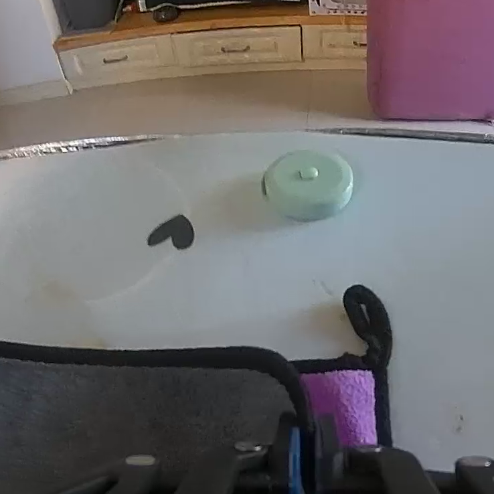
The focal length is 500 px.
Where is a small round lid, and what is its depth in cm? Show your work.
Pixel: (308, 186)
Opposite edges: (262, 185), (353, 185)
Apparent span = 353 − 262 = 91 px
True span ≈ 5.0 cm
Distance = focal length × true span ÷ apparent span = 500 × 5.0 ÷ 91 = 27.5 cm
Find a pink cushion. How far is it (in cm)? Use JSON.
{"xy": [480, 2], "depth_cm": 121.3}
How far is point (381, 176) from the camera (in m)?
0.29
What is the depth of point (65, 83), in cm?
171.8
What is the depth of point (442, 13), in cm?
124.5
